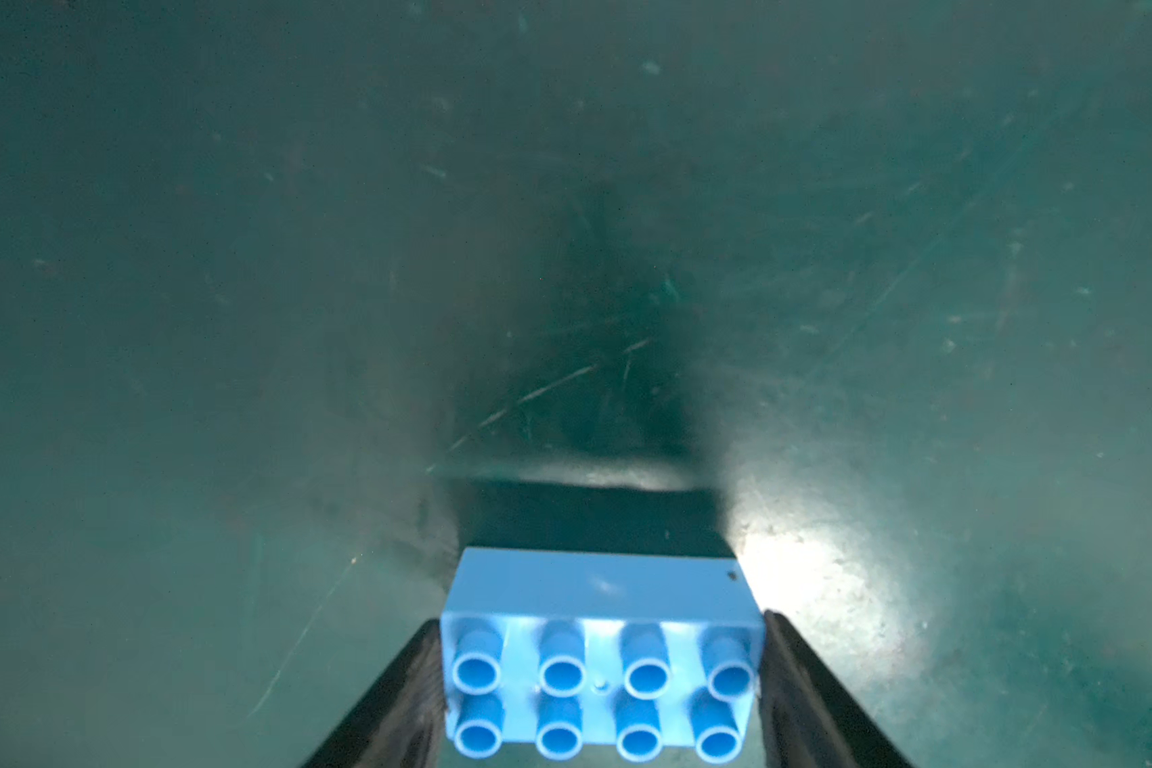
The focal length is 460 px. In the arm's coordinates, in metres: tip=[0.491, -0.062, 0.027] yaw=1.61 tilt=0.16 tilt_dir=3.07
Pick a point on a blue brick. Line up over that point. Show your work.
Blue brick: at (593, 647)
Where the gripper would land: (600, 653)
Offset right in the picture ≈ -0.002 m
Offset up in the picture ≈ 0.009 m
Picture right, in the arm's axes = (cos(yaw), sin(yaw)) = (cos(1.61), sin(1.61)) = (-0.039, 0.999)
Picture up, in the arm's axes = (-sin(yaw), cos(yaw)) = (-0.999, -0.039)
Move = offset right · picture right + offset up · picture up = -0.002 · (-0.039, 0.999) + 0.009 · (-0.999, -0.039) = (-0.009, -0.002) m
Goal = tip + move = (0.491, -0.062) + (-0.009, -0.002) = (0.482, -0.064) m
Length of the move = √((-0.009)² + (-0.002)²) = 0.009 m
Lined up before moving (within 0.02 m)? 0.009 < 0.02, so yes
